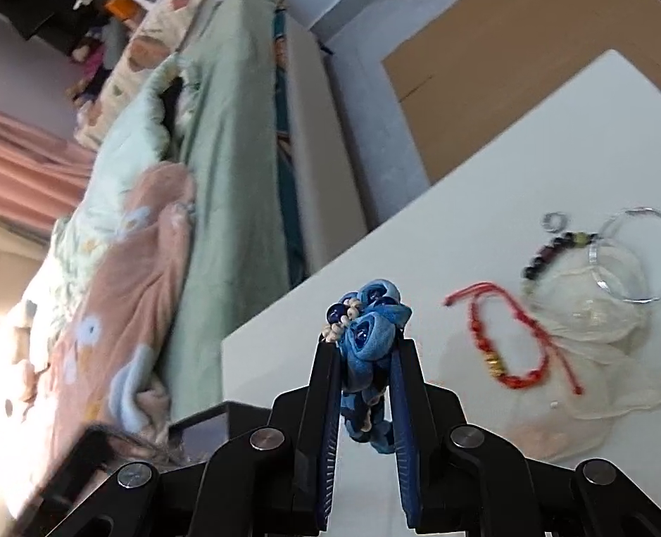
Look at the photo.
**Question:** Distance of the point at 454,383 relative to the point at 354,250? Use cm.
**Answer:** 14.1 cm

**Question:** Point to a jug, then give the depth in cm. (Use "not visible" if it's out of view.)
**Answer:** not visible

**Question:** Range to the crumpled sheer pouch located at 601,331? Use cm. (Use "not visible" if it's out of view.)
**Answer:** 17.8 cm

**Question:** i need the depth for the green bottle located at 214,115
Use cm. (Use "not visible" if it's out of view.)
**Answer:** not visible

